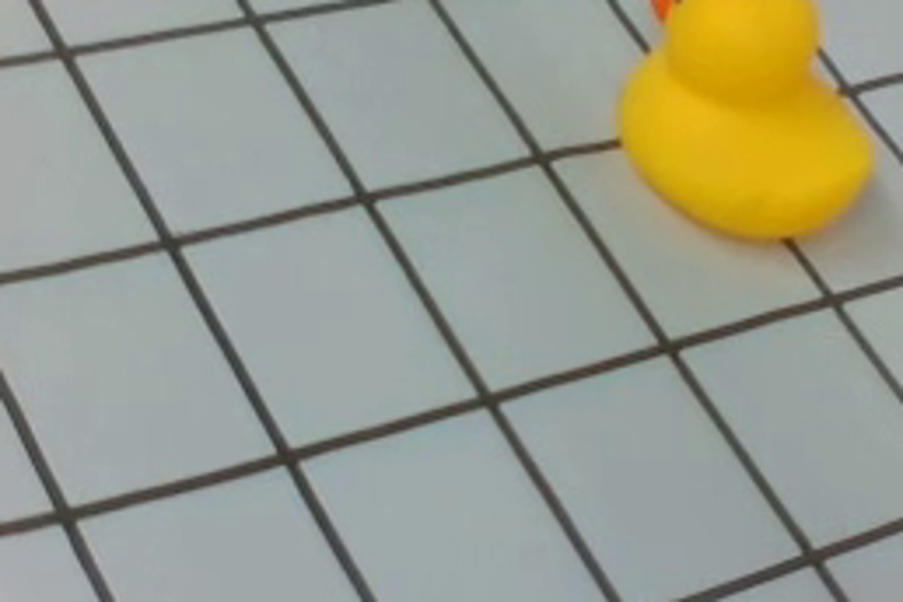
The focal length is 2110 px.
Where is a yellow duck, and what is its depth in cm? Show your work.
Pixel: (736, 134)
Edge pixels: (628, 151), (816, 74)
Span in the image = √((816 - 628)² + (151 - 74)²) = 203 px
True span ≈ 3.9 cm
Distance = focal length × true span / span in the image = 2110 × 3.9 / 203 = 40.5 cm
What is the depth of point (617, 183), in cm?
41.3
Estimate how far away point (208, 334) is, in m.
0.363
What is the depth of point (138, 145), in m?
0.385
